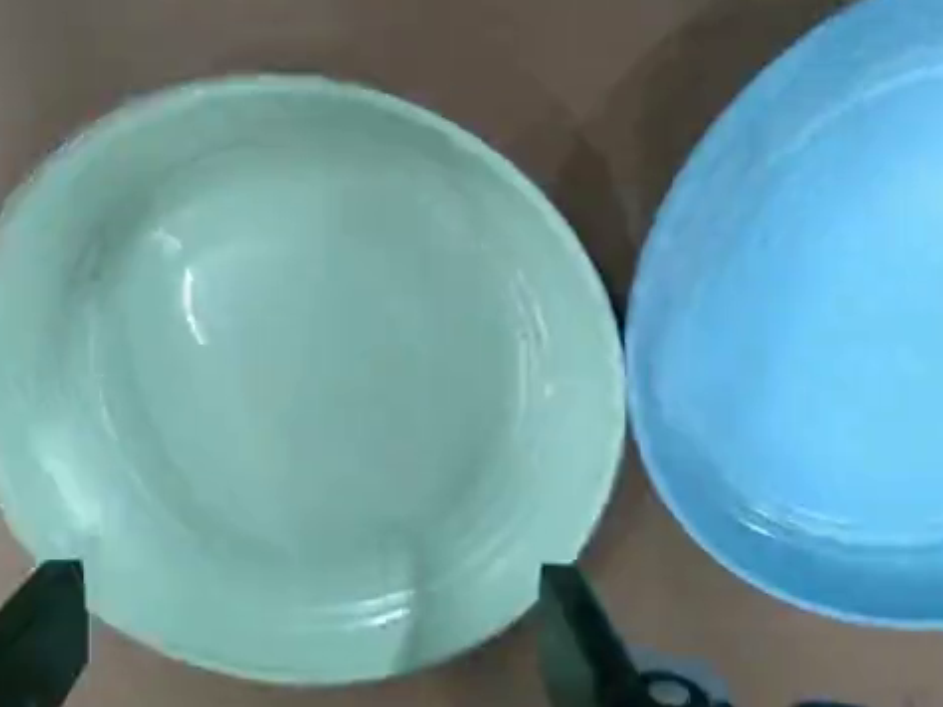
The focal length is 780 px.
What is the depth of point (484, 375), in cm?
26.0
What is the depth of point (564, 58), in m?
0.23
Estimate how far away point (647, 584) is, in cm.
28.4
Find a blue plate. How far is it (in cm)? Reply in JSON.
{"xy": [832, 333], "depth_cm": 24.4}
